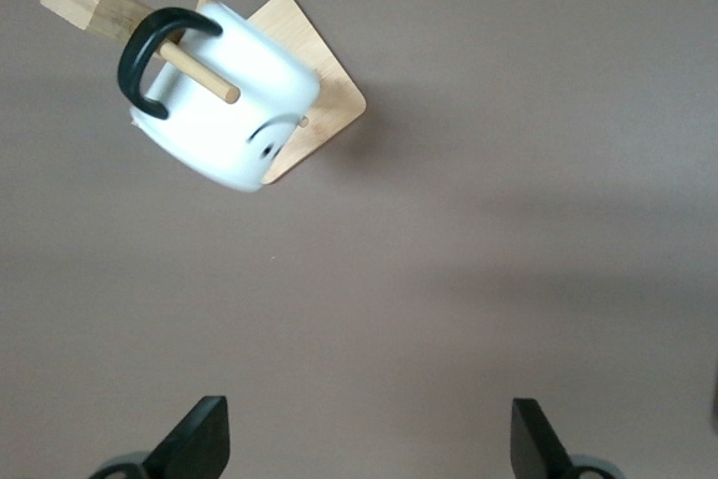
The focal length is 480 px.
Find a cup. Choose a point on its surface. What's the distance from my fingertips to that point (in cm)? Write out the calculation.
Where the fingertips would meet: pixel (370, 424), depth ≈ 16.4 cm
Cup: pixel (230, 143), depth ≈ 28.6 cm
Ahead = object depth - fingertip depth = 28.6 - 16.4 = 12.2 cm
Right of the fingertips ≈ -9.2 cm
Down from the fingertips ≈ -12.1 cm
Total distance = √(ahead² + right² + down²) = √(12.2² + (-9.2)² + (-12.1)²) = 19.5 cm
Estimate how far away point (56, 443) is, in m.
0.649
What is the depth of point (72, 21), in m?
0.236
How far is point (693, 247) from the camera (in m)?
0.573
